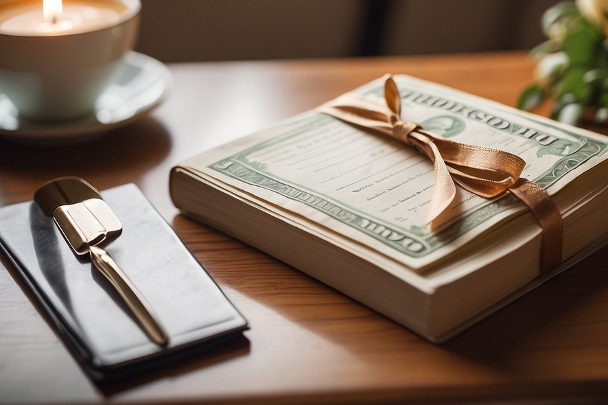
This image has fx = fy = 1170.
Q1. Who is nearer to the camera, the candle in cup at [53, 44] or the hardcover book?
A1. The hardcover book.

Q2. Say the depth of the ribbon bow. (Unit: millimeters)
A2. 608 millimeters.

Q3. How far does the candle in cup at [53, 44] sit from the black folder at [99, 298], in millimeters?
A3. 201 millimeters.

